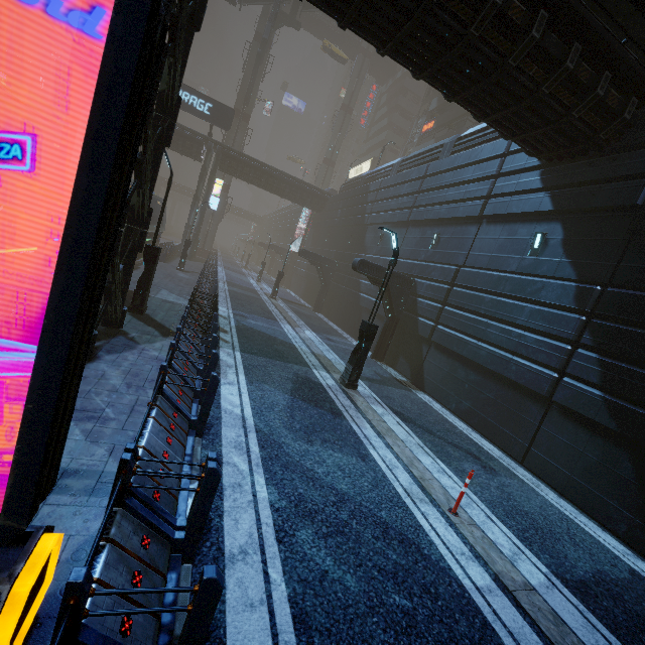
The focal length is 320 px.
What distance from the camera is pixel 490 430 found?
11.5 meters

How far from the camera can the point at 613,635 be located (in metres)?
4.83

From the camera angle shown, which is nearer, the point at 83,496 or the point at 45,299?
the point at 83,496

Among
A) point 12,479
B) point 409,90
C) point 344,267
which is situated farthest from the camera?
point 409,90

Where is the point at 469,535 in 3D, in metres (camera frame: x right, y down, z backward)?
(2.68, 3.90, -5.90)

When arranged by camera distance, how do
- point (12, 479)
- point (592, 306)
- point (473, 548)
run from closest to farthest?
point (12, 479)
point (473, 548)
point (592, 306)

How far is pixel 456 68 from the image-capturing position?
9.06 metres

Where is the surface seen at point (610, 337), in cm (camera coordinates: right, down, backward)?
(786, 40, -880)

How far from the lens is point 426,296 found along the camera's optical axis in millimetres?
16359

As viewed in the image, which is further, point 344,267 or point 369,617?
point 344,267

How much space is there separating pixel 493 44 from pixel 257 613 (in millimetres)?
12283

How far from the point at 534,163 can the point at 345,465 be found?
1335 cm

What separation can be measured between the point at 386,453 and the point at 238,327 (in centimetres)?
921

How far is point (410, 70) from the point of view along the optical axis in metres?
9.98

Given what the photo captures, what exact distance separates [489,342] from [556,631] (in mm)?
9090

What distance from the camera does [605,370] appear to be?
870cm

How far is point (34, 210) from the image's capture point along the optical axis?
8836mm

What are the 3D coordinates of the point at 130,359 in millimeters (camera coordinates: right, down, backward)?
(-4786, 917, -8039)

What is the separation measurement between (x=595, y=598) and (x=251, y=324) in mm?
14265

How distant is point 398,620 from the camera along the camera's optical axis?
12.8 feet

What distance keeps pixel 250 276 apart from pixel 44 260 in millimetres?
35758

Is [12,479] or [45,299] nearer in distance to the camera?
[12,479]

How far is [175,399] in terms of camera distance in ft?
19.4
